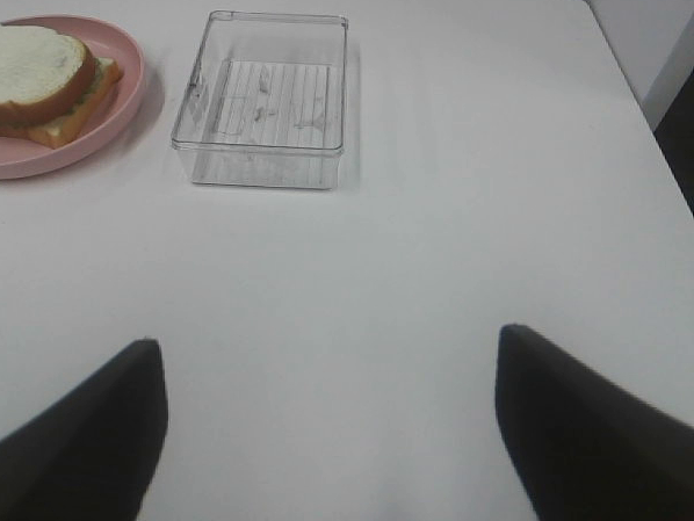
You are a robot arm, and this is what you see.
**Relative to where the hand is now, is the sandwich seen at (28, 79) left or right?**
Left

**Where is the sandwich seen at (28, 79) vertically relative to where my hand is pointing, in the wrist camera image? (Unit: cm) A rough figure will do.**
1cm up

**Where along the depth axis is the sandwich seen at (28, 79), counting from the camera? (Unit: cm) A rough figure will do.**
47cm

